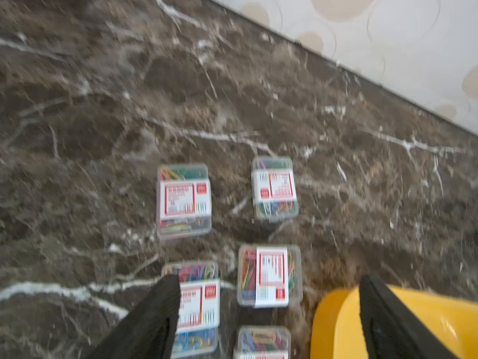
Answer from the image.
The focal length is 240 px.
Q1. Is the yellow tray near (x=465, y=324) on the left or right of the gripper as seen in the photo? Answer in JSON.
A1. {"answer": "right"}

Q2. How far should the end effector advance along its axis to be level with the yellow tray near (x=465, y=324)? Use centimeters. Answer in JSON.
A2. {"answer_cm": 11.6}

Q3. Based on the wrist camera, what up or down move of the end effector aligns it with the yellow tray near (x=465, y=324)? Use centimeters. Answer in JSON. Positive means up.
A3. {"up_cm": -23.5}

